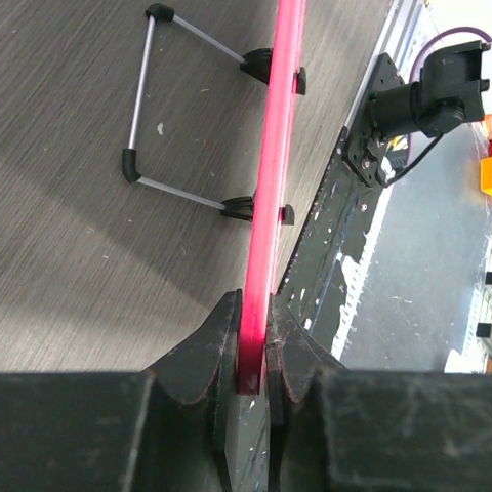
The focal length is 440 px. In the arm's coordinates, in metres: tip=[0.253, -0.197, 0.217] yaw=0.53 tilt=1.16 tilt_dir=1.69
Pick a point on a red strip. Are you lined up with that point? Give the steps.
Red strip: at (261, 282)
Going straight down, the gripper lands at: (45, 302)
Error right in the image ≈ -0.026 m (measured in the arm's xy plane; from this camera angle, the point appears right of the landing spot)
Error up in the image ≈ 0.005 m
Image right, in the arm's axes = (cos(yaw), sin(yaw)) = (cos(0.53), sin(0.53)) = (0.863, 0.506)
Image up, in the arm's axes = (-sin(yaw), cos(yaw)) = (-0.506, 0.863)
Move = error right * image right + error up * image up = -0.026 * (0.863, 0.506) + 0.005 * (-0.506, 0.863) = (-0.025, -0.009) m
New position = tip + move = (0.253, -0.197) + (-0.025, -0.009) = (0.228, -0.206) m
Distance to move = sqrt((-0.025)^2 + (-0.009)^2) = 0.027 m
Lined up (within 0.02 m)? 0.027 >= 0.02, so no
